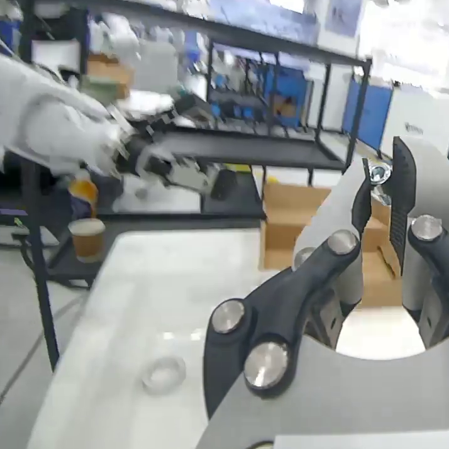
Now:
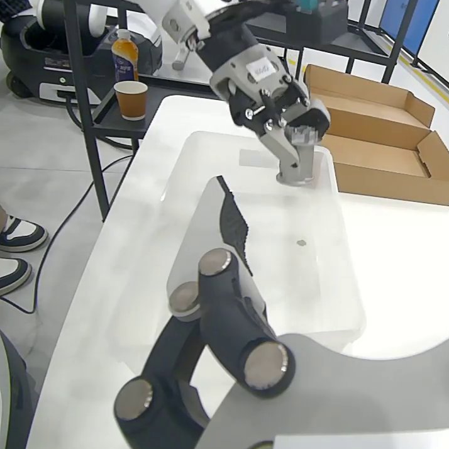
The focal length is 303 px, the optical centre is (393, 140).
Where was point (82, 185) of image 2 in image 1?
[31, 337]
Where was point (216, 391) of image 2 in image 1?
out of view
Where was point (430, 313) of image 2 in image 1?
hidden
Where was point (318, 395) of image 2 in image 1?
on the gripper
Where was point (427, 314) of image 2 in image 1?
out of view
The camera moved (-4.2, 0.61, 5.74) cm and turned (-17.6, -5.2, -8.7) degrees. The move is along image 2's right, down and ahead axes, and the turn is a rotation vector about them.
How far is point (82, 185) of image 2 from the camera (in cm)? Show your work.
Match in image 1: (31, 337)
Lens distortion: too large to triangulate
Depth ≈ 103.0 cm
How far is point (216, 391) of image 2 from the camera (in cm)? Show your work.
Match in image 1: out of view, so can't triangulate
Depth ≈ 25.2 cm
